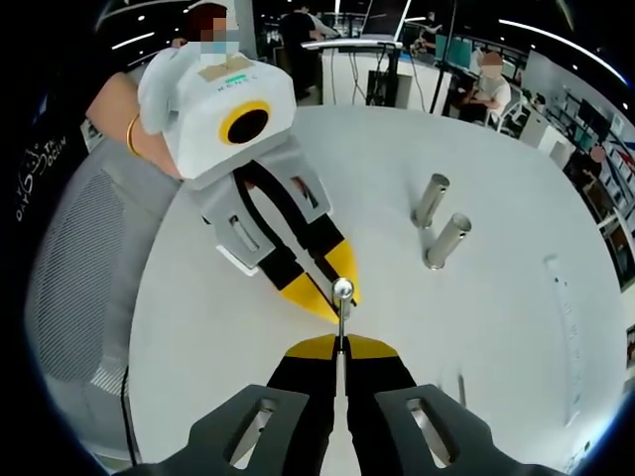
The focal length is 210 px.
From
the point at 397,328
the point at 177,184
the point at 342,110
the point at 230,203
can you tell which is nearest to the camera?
the point at 230,203

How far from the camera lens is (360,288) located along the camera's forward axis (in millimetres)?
188

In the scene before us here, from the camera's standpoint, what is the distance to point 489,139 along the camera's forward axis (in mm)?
398

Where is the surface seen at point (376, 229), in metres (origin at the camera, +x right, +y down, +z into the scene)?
(0.050, -0.014, 0.225)

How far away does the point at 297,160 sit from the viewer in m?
0.14

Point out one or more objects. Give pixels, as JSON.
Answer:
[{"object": "thin cotter pin", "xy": [341, 323]}]

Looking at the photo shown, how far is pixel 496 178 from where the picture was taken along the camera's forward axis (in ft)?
0.97

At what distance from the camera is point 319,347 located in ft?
0.31

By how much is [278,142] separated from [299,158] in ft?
0.07

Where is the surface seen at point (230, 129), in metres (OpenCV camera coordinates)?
(-0.045, -0.051, 0.077)

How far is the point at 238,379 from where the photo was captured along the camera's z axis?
0.457ft

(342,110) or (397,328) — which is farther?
(342,110)

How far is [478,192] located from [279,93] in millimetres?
322

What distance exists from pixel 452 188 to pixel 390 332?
228 millimetres

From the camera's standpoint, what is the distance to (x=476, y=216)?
9.42 inches

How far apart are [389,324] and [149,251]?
35.0cm

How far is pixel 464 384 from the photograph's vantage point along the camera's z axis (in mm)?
130
